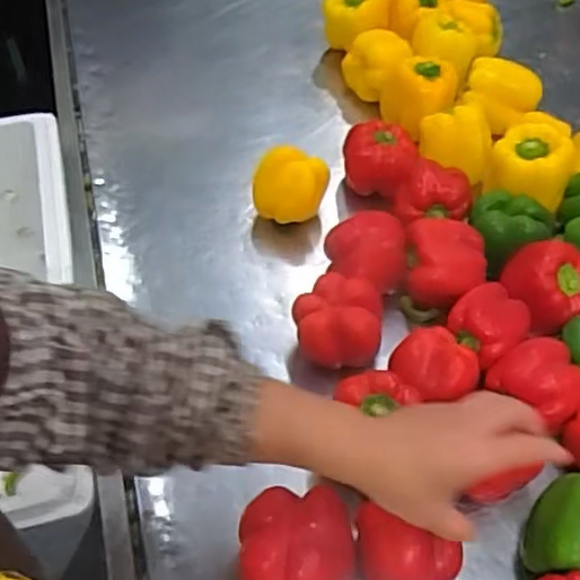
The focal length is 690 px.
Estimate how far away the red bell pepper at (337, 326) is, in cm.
65.7
